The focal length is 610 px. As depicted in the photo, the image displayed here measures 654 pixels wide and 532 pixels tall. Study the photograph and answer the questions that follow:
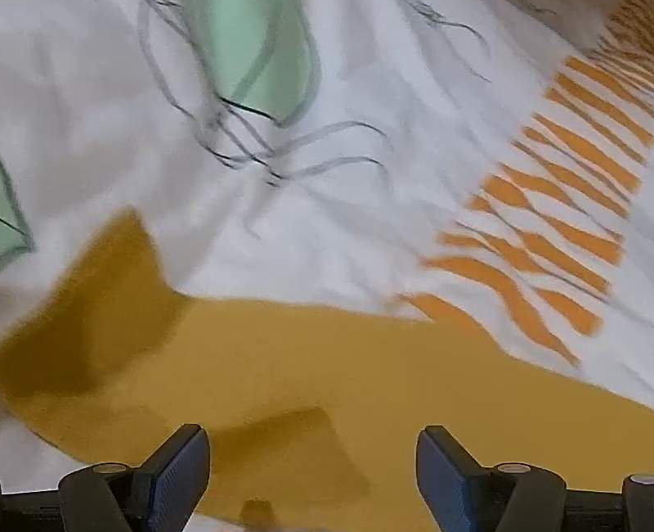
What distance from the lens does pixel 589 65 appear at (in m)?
0.462

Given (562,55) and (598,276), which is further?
(562,55)

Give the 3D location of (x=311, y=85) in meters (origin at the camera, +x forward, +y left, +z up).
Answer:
(0.351, 0.009, 0.107)

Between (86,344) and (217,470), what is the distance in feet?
0.202

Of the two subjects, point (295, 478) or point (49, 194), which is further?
point (49, 194)

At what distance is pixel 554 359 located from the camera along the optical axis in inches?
9.97

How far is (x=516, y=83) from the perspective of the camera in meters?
0.437

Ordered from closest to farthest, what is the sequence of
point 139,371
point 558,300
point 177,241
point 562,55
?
point 139,371 → point 177,241 → point 558,300 → point 562,55

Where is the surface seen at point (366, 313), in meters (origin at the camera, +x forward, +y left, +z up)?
(0.240, -0.016, -0.019)

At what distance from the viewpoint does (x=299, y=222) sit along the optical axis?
0.905ft

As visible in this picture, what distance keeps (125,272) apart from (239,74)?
0.138 m

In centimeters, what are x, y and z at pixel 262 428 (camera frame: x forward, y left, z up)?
(19.0, 2.1, -5.2)

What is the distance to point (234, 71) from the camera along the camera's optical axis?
0.983 feet

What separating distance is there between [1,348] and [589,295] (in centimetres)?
26.7

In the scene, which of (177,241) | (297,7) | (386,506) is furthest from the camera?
(297,7)

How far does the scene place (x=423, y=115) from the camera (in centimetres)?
37.9

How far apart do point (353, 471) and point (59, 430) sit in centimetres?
9.2

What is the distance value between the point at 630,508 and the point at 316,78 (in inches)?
12.50

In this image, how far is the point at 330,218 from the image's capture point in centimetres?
28.1

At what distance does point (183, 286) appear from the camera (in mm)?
235

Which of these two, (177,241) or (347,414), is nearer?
(347,414)

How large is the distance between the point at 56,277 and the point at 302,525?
0.381 ft

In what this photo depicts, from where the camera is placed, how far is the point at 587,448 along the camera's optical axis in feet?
0.704
